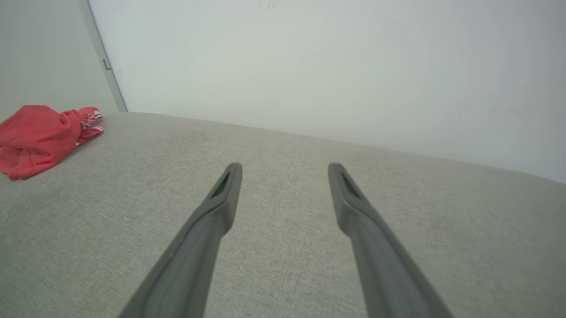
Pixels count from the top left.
Which is nearer to us in this shot, the spot at pixel (318, 247) or the spot at pixel (309, 162)?
A: the spot at pixel (309, 162)
B: the spot at pixel (318, 247)
Answer: B: the spot at pixel (318, 247)
Which is nearer to us in this shot, the garment at (39, 136) or the spot at pixel (84, 214)?
A: the spot at pixel (84, 214)
B: the garment at (39, 136)
Answer: A: the spot at pixel (84, 214)
Which is nearer to us in this shot, the spot at pixel (90, 226) or the spot at pixel (513, 42)?
A: the spot at pixel (513, 42)
B: the spot at pixel (90, 226)
Answer: B: the spot at pixel (90, 226)
Which is nearer to us in this shot, the spot at pixel (269, 16) or the spot at pixel (84, 295)?
A: the spot at pixel (84, 295)
B: the spot at pixel (269, 16)
Answer: A: the spot at pixel (84, 295)
What distance is there between the garment at (39, 136) and the spot at pixel (269, 16)?
A: 733 millimeters
B: 517 millimeters
Answer: B: 517 millimeters
What is the distance between the spot at pixel (318, 247) and the spot at pixel (90, 226), measured point to point?
A: 31 millimeters
B: 127 millimeters
C: 258 millimeters
D: 63 millimeters
Answer: C: 258 millimeters
